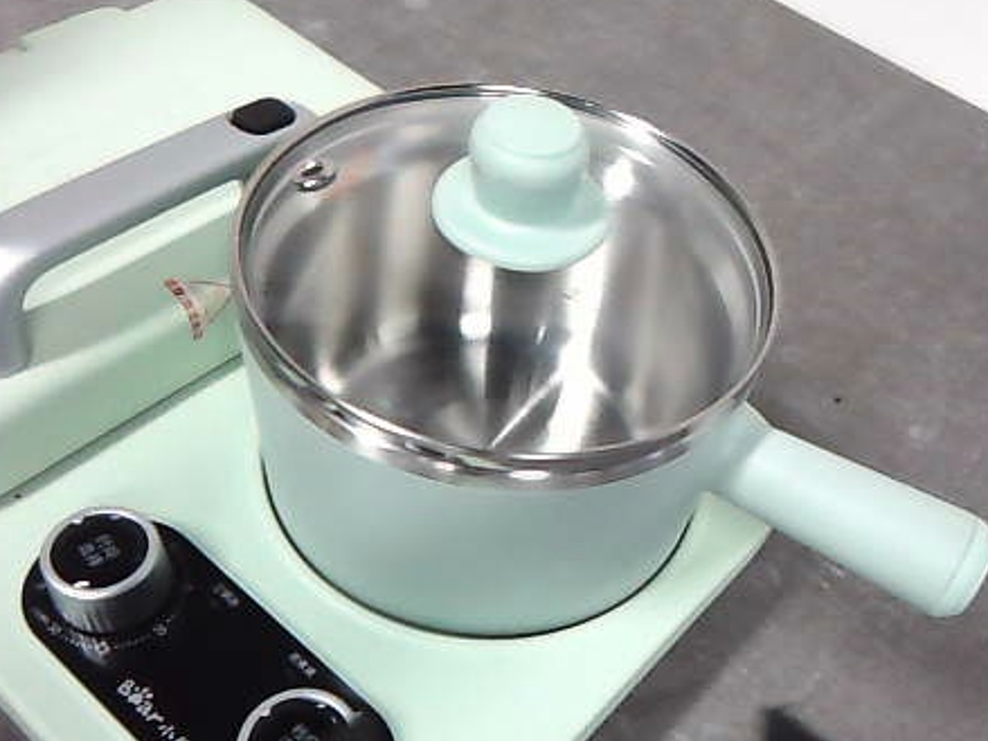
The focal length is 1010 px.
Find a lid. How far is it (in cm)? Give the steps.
Position in the image: (500, 282)
Edges: (237, 274), (770, 293)
Apparent size = √((770 − 237)² + (293 − 274)²) = 533 px
True size ≈ 15.0 cm
Depth = focal length × true size ÷ apparent size = 1010 × 15.0 ÷ 533 = 28.4 cm
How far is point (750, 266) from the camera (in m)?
0.301
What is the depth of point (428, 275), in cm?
28.7
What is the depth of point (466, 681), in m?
0.309
